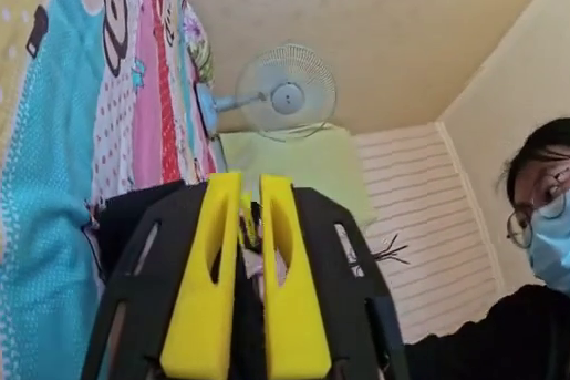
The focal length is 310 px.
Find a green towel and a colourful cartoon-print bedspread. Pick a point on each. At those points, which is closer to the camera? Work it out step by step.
Green towel: at (329, 160), depth ≈ 262.8 cm
Colourful cartoon-print bedspread: at (4, 49), depth ≈ 12.7 cm
Depths: 12.7 < 262.8
Answer: colourful cartoon-print bedspread
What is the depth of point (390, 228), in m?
2.774
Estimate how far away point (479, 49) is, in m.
2.049
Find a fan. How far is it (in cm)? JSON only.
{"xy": [285, 93], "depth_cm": 142.0}
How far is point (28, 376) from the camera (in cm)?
10.1
